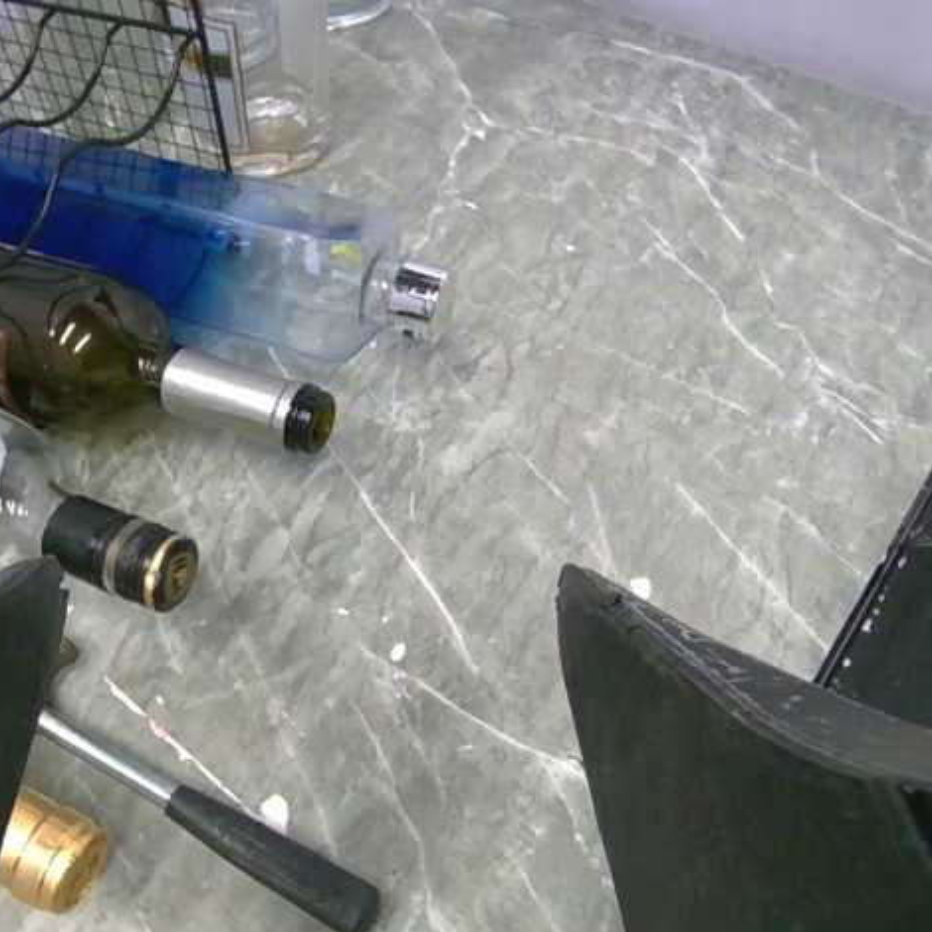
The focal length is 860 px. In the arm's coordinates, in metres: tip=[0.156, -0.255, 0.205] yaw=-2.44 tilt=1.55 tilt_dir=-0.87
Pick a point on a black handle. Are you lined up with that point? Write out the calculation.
Black handle: pixel (284, 863)
Spot straight below the gripper: (333, 862)
Offset right in the image ≈ -0.016 m
Offset up in the image ≈ -0.001 m
Image right, in the arm's axes = (cos(yaw), sin(yaw)) = (cos(-2.44), sin(-2.44)) = (-0.764, -0.645)
Image up, in the arm's axes = (-sin(yaw), cos(yaw)) = (0.645, -0.764)
Move = offset right × image right + offset up × image up = -0.016 × (-0.764, -0.645) + (-0.001) × (0.645, -0.764) = (0.012, 0.011) m
Target = tip + move = (0.156, -0.255) + (0.012, 0.011) = (0.168, -0.244) m
Distance to move = √(0.012² + 0.011²) = 0.016 m
Lined up (within 0.02 m)? 0.016 < 0.02, so yes
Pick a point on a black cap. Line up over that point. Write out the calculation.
Black cap: pixel (131, 556)
Spot straight below the gripper: (333, 862)
Offset right in the image ≈ -0.068 m
Offset up in the image ≈ 0.082 m
Image right, in the arm's axes = (cos(yaw), sin(yaw)) = (cos(-2.44), sin(-2.44)) = (-0.764, -0.645)
Image up, in the arm's axes = (-sin(yaw), cos(yaw)) = (0.645, -0.764)
Move = offset right × image right + offset up × image up = -0.068 × (-0.764, -0.645) + 0.082 × (0.645, -0.764) = (0.105, -0.019) m
Target = tip + move = (0.156, -0.255) + (0.105, -0.019) = (0.261, -0.274) m
Distance to move = √(0.105² + (-0.019)²) = 0.107 m
Lined up to begin with (within 0.02 m)? 0.107 ≥ 0.02, so no
